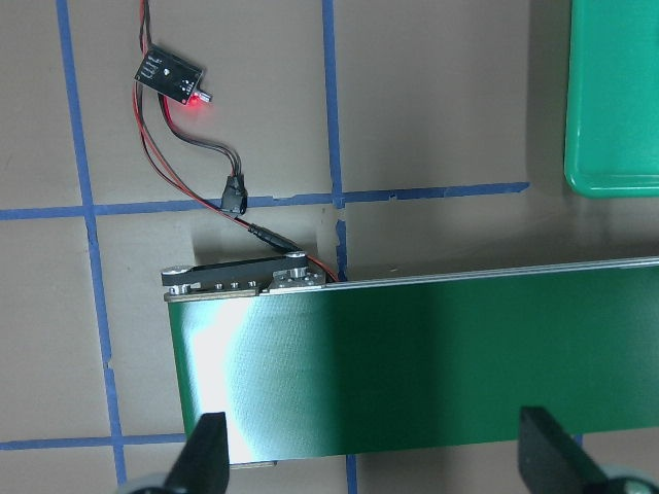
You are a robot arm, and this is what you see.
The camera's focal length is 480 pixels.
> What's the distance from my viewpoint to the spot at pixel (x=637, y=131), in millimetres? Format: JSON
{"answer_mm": 456}
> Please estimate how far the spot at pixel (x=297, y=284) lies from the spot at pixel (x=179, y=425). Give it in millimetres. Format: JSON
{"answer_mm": 216}
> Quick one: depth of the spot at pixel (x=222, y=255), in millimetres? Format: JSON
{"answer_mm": 468}
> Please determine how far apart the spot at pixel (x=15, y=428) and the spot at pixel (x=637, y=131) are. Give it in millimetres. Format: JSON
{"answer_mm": 689}
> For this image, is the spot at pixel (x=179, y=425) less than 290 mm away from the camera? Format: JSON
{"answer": false}
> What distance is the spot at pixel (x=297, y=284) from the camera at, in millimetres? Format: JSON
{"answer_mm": 409}
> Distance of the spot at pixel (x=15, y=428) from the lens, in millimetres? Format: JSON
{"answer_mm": 492}
